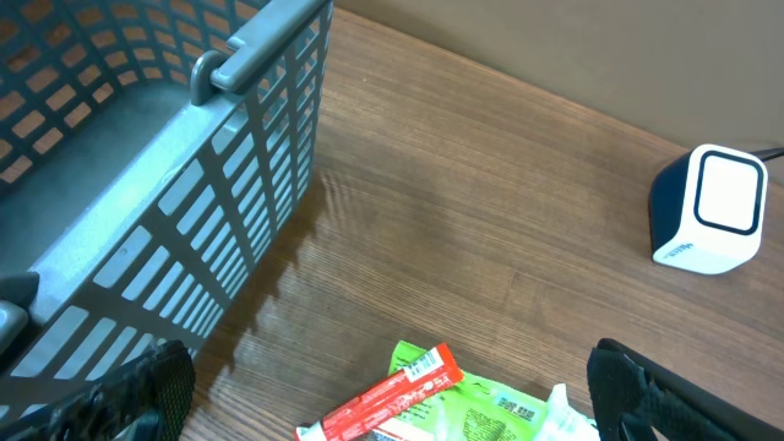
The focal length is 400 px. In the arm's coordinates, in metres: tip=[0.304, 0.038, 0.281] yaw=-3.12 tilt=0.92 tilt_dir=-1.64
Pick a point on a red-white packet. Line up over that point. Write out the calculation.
Red-white packet: at (431, 374)
Spot straight below the gripper: (350, 401)
Offset right in the picture ≈ 0.066 m
Offset up in the picture ≈ 0.022 m
Picture right, in the arm's axes = (cos(yaw), sin(yaw)) = (cos(-3.12), sin(-3.12)) = (-1.000, -0.022)
Picture up, in the arm's axes = (-sin(yaw), cos(yaw)) = (0.022, -1.000)
Move = offset right * picture right + offset up * picture up = 0.066 * (-1.000, -0.022) + 0.022 * (0.022, -1.000) = (-0.066, -0.023) m
New position = tip + move = (0.304, 0.038) + (-0.066, -0.023) = (0.238, 0.015) m
Length of the move = sqrt((-0.066)^2 + (-0.023)^2) = 0.070 m
Lined up before the move (within 0.02 m)? 0.070 >= 0.02, so no
